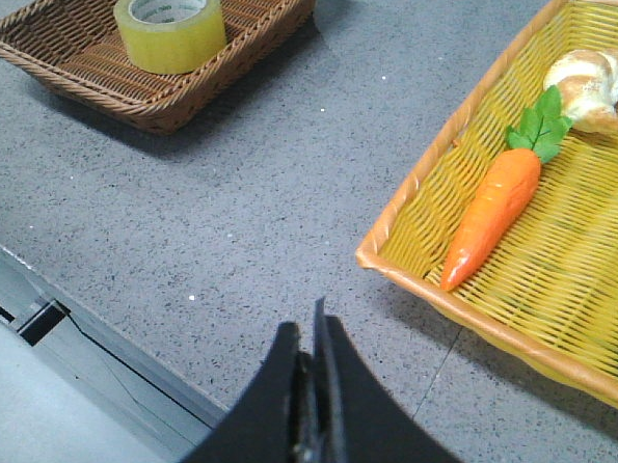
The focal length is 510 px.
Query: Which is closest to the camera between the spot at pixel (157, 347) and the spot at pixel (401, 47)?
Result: The spot at pixel (157, 347).
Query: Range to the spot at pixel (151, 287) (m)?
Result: 0.389 meters.
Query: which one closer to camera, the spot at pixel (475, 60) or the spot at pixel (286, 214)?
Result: The spot at pixel (286, 214).
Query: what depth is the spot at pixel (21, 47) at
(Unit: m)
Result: 0.524 meters.
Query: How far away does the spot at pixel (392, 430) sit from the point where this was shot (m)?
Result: 0.072 meters.
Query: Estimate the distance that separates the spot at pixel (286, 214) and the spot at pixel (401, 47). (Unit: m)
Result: 0.275 meters.
